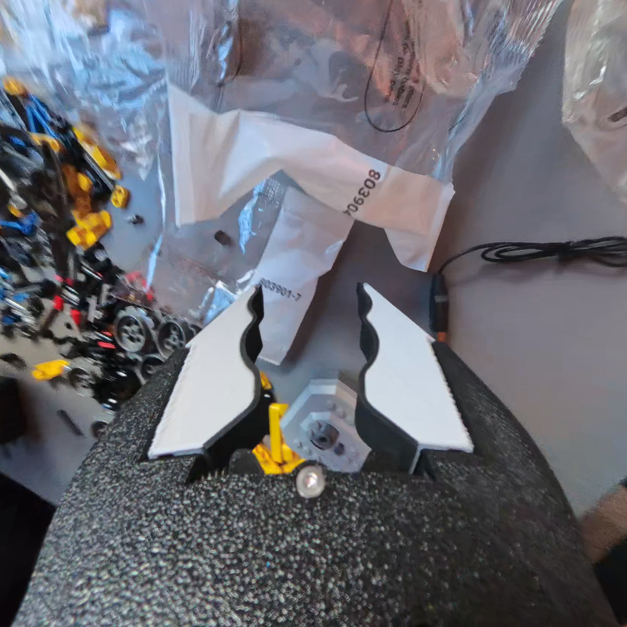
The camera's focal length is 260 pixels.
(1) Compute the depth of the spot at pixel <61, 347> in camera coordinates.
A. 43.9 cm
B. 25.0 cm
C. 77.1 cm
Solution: B
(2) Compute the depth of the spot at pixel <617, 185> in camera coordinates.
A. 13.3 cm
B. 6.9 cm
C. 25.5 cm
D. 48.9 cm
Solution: A
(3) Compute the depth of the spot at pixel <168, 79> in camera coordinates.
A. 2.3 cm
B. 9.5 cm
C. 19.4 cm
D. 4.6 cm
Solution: B
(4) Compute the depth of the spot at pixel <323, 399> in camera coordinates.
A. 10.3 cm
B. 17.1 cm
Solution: B
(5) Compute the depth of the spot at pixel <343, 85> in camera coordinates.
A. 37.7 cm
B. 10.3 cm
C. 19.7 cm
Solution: B
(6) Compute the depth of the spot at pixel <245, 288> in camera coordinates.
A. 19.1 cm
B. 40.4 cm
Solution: A
